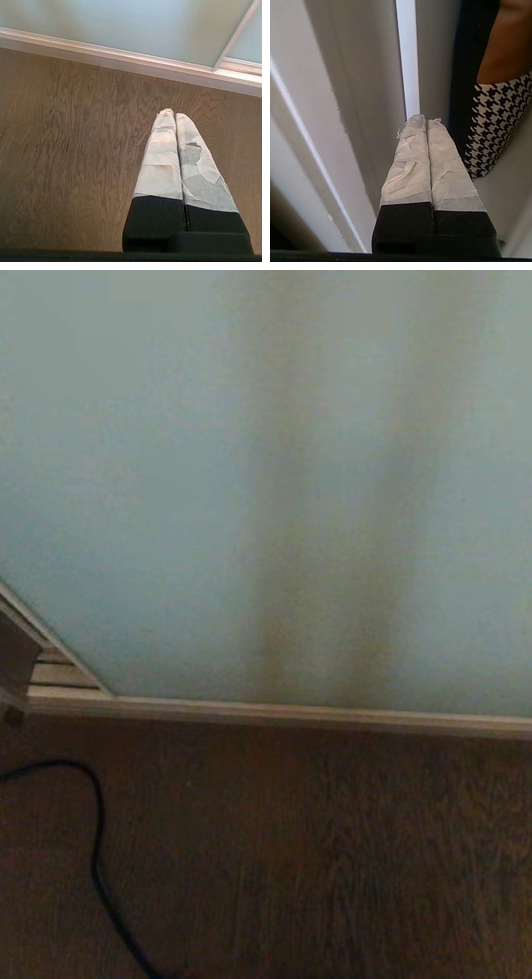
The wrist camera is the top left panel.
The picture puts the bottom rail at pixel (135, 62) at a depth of 70 cm.
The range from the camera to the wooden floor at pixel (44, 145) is 70 cm.
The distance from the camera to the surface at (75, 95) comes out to 73 cm.
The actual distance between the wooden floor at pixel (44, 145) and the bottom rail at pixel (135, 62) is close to 36 cm.
